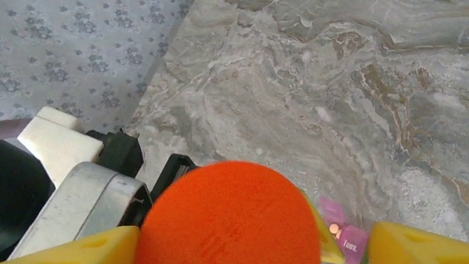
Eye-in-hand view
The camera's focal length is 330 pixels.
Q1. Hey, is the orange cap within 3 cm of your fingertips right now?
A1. Yes.

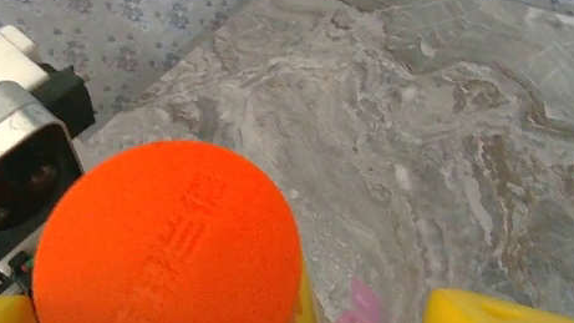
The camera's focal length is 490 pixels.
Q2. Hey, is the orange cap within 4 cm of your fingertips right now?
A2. Yes.

